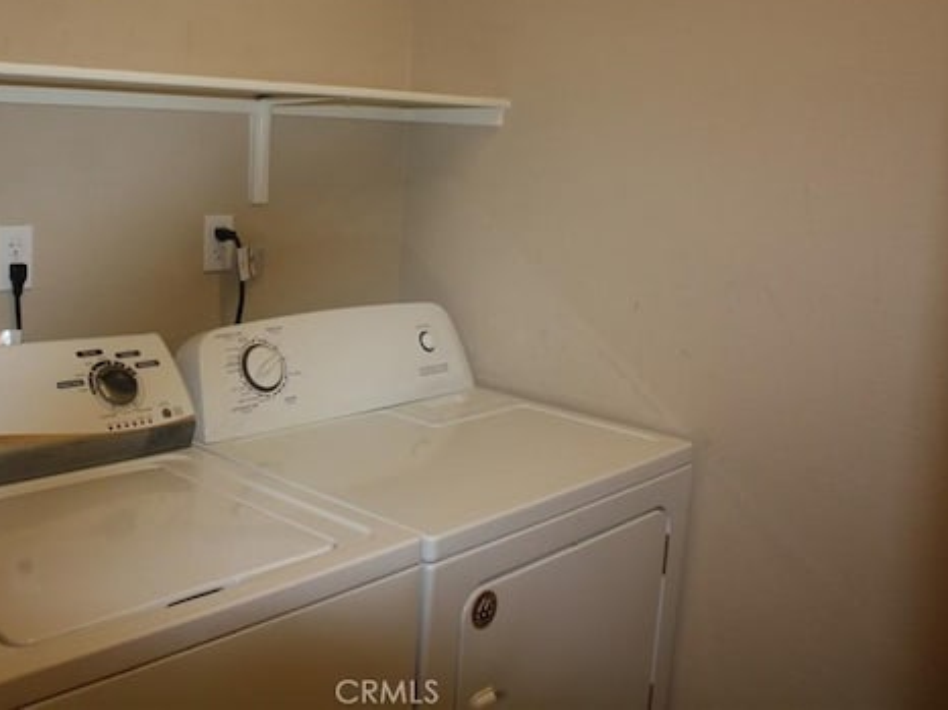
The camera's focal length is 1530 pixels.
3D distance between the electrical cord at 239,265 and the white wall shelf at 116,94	0.45 m
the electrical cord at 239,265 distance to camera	3.14 m
